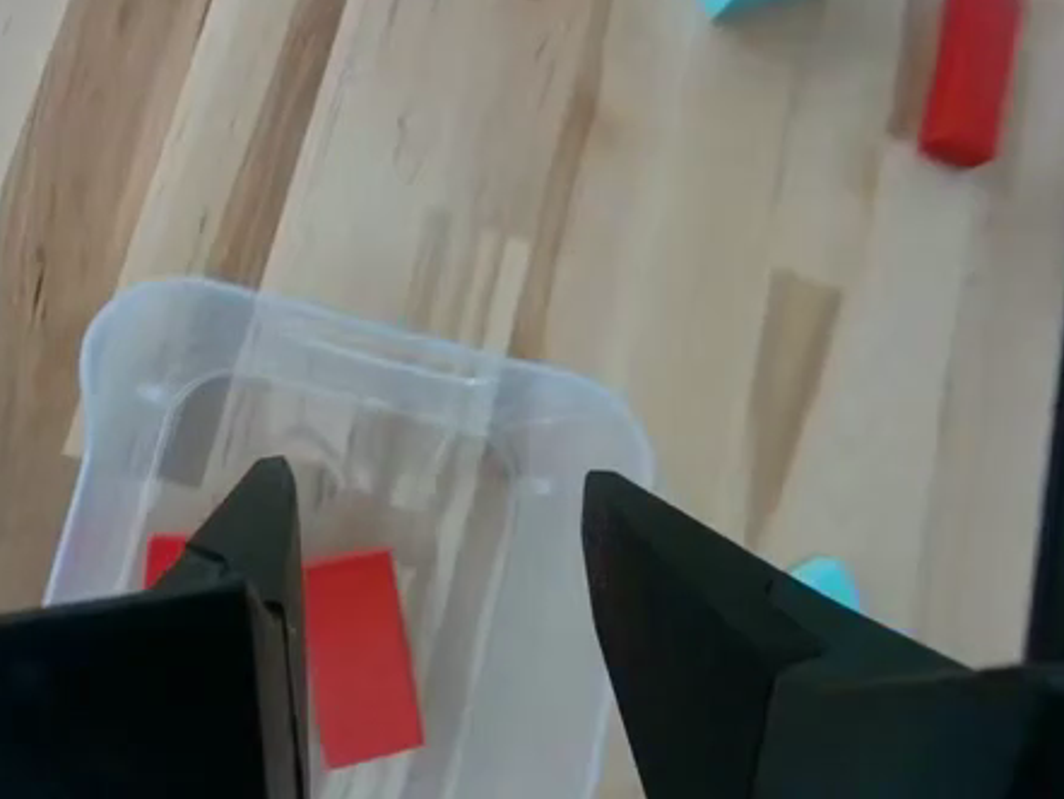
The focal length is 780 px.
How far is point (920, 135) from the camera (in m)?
0.316
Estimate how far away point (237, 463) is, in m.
0.254
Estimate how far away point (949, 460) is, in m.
0.303
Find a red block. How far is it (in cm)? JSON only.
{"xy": [983, 6], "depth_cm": 31.3}
